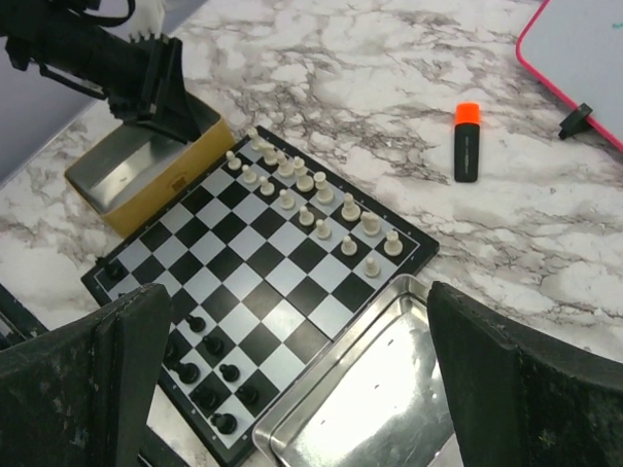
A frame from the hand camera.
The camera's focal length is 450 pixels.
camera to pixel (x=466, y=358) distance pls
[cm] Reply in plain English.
Seen from the camera, pixel (x=466, y=358) lies at a depth of 11.2 centimetres.

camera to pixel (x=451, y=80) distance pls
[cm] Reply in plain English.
Seen from the camera, pixel (x=451, y=80) lies at a depth of 56.7 centimetres.

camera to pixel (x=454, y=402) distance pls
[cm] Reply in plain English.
Seen from the camera, pixel (x=454, y=402) lies at a depth of 12.2 centimetres.

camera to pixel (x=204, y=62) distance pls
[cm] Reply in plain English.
Seen from the camera, pixel (x=204, y=62) lies at a depth of 69.7 centimetres.

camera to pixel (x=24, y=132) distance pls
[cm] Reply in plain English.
Seen from the camera, pixel (x=24, y=132) lies at a depth of 68.8 centimetres.

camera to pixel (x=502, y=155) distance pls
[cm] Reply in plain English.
Seen from the camera, pixel (x=502, y=155) lies at a depth of 49.2 centimetres.

